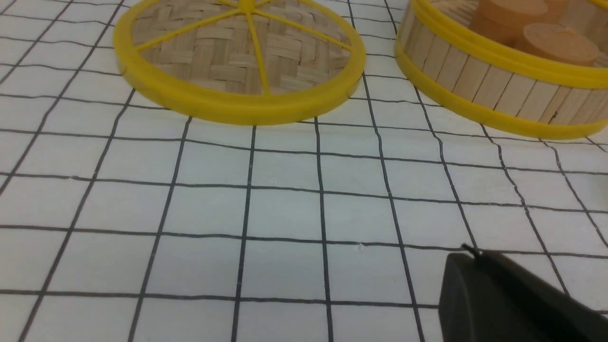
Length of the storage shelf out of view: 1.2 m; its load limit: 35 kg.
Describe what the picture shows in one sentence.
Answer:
A round woven lid with a yellow rim lies next to a yellow-rimmed basket holding round brown items on a white surface with a black grid, with part of a dark gripper at the lower right.
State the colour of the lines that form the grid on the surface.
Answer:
Black
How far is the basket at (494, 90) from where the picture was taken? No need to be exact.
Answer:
Approximately 36 cm
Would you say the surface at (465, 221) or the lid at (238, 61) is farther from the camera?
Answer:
The lid at (238, 61)
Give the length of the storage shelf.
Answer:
The storage shelf is 1.2 m long.
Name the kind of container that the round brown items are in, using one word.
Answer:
Basket
